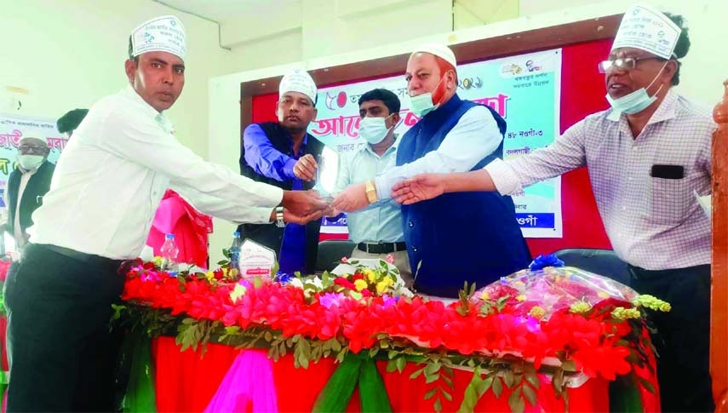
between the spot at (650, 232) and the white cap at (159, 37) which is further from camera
The white cap at (159, 37) is farther.
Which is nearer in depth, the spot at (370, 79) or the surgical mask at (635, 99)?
Pretty sure it's the surgical mask at (635, 99).
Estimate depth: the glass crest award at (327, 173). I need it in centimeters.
Close to 225.7 cm.
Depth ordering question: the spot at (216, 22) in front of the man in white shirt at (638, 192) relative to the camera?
Nope
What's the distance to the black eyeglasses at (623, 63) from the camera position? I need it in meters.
Approximately 1.764 m.
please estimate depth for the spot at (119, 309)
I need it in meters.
It's roughly 1.910 m from the lens.
